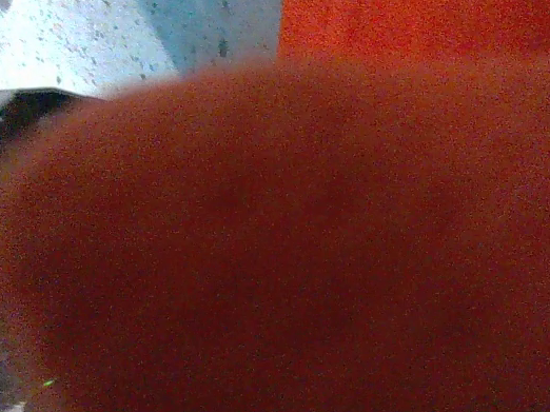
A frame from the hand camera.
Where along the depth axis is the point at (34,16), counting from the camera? About 6.9 inches.
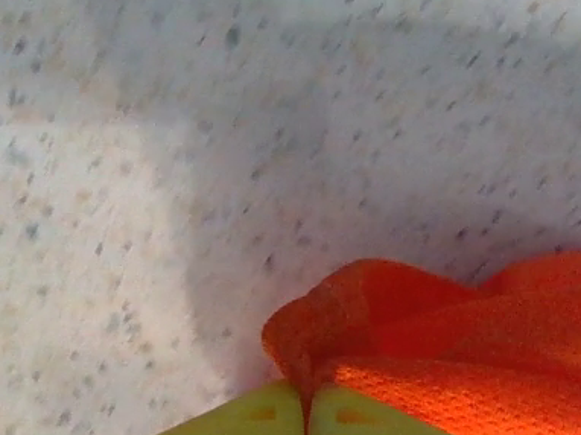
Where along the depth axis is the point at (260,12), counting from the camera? About 5.6 inches.
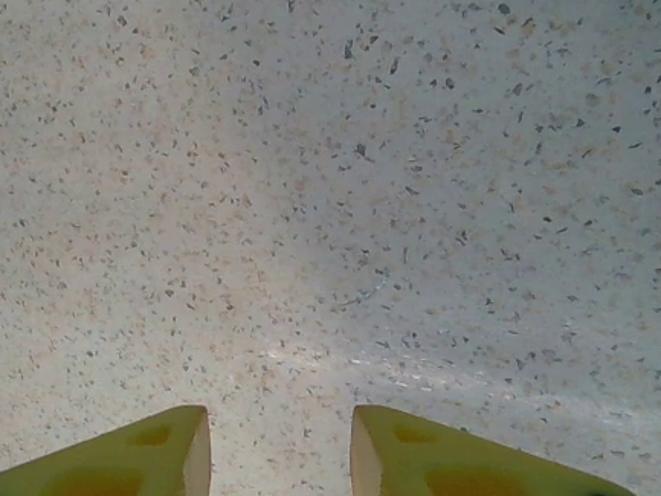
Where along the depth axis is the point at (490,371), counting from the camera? About 7.8 inches.
